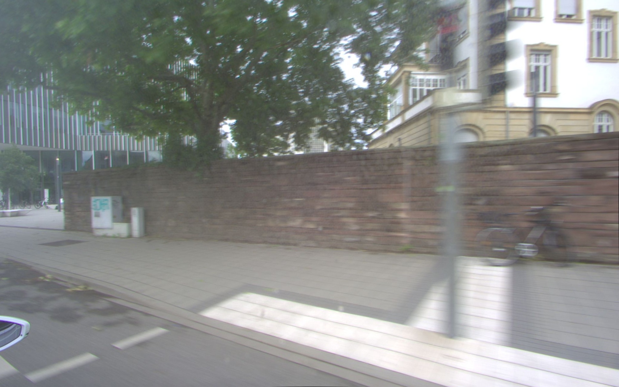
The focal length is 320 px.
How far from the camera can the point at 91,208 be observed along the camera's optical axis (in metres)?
12.2

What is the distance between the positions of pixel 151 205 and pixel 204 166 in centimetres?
287

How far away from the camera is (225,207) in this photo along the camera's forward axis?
922 centimetres

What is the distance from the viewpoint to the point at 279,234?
837 cm

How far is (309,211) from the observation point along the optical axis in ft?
26.3

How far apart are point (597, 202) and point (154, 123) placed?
50.7ft

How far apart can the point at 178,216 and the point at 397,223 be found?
270 inches

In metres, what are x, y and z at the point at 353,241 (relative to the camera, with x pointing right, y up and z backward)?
(1.03, -0.97, -7.54)

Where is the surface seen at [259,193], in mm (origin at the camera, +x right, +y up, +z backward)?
(-1375, 158, -8693)

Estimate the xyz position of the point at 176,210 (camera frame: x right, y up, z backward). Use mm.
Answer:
(-4276, -331, -10138)

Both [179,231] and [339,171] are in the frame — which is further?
[179,231]

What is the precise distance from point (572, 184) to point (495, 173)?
123cm

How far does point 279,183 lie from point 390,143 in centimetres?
1941

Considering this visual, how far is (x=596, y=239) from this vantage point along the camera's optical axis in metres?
5.63

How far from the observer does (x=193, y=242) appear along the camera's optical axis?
29.7 ft

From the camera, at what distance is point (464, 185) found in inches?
128

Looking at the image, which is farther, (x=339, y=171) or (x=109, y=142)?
(x=109, y=142)

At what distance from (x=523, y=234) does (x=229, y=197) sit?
23.4ft

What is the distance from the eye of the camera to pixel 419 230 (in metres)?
6.89

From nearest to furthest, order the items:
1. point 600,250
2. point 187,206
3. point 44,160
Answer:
point 600,250, point 187,206, point 44,160

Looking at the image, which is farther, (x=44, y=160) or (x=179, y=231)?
(x=44, y=160)

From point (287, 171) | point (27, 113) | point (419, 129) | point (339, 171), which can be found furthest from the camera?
point (27, 113)

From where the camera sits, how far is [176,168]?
10.1 metres
